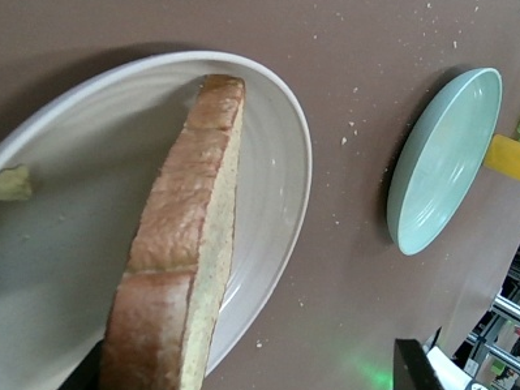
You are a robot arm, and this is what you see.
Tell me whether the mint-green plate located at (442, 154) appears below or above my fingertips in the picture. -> above
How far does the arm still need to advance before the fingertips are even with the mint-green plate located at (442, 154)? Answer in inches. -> 14.9
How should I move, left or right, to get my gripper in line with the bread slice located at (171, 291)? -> left
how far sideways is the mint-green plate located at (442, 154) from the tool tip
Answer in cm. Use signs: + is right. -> 16.9
